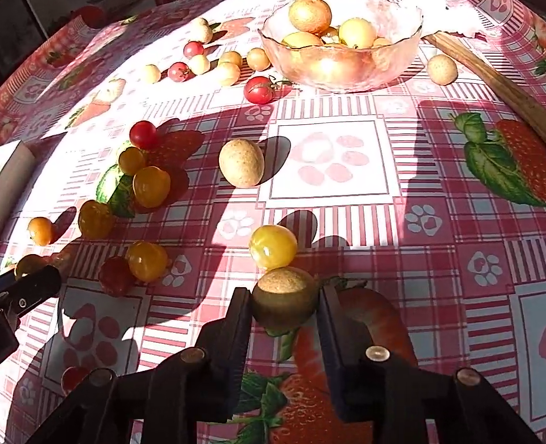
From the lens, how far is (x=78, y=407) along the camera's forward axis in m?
0.051

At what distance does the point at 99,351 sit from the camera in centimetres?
13.7

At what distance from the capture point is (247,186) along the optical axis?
0.168 meters

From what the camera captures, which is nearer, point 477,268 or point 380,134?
point 477,268

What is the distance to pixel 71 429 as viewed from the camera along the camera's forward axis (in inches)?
1.82

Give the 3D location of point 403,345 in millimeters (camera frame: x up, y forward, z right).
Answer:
(-52, 114, 54)

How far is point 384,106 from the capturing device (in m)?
0.196

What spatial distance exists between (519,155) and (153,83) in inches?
13.15

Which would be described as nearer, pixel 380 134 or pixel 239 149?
pixel 239 149

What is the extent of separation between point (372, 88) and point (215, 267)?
172 millimetres

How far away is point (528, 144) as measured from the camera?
155mm

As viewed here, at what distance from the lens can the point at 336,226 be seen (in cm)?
15.2

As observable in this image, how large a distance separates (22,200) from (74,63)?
0.382 meters

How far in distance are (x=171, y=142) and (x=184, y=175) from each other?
0.043 metres

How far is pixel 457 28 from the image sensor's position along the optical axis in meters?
0.229

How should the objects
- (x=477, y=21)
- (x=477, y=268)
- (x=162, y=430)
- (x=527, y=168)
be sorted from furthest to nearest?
(x=477, y=21) → (x=527, y=168) → (x=477, y=268) → (x=162, y=430)

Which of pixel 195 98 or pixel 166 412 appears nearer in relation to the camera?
pixel 166 412

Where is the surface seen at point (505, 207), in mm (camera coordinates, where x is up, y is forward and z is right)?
(8, 137, 129)

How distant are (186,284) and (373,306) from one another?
9.1 centimetres

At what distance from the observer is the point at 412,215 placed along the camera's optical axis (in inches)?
5.76

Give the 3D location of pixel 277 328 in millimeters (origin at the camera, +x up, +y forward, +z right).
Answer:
(-42, 115, 2)

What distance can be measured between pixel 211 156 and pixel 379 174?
0.353ft

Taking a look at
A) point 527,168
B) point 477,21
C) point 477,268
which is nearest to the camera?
point 477,268
